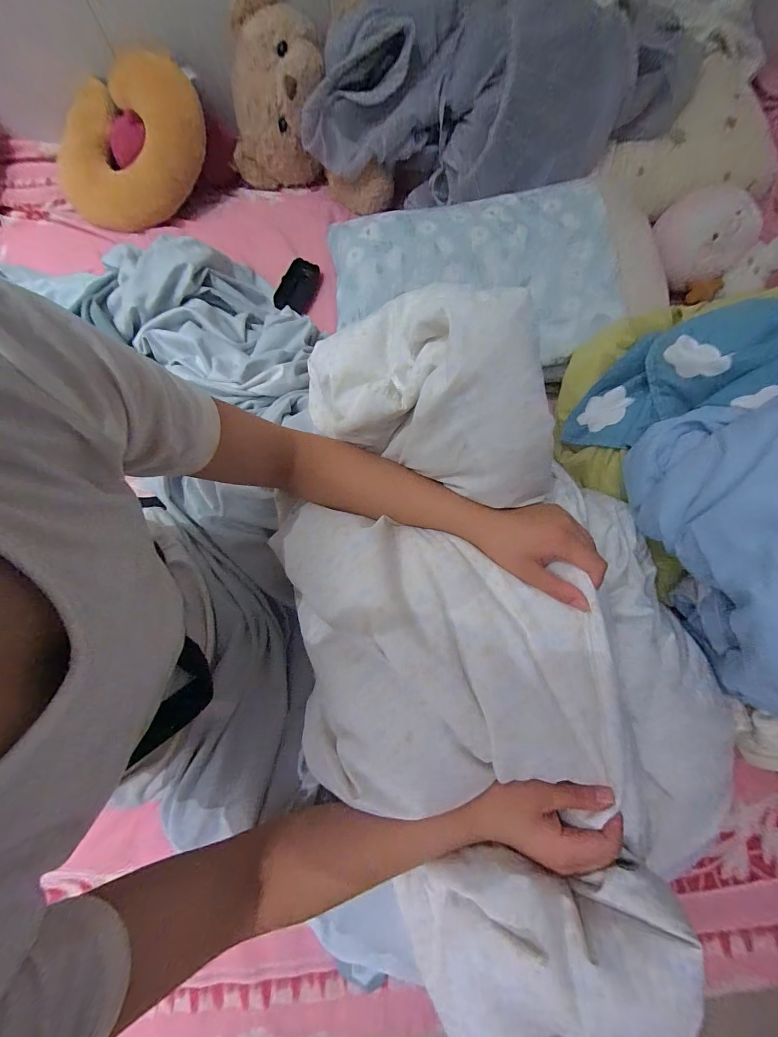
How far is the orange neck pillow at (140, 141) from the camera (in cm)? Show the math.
Endpoints: (131, 48), (131, 233)
Actual span: about 36.3 cm
Apparent span = 233 - 48 = 185 px
Focal length: about 380 px
Distance from the camera = focal length * actual span / apparent span = 380 * 36.3 / 185 = 74.6 cm
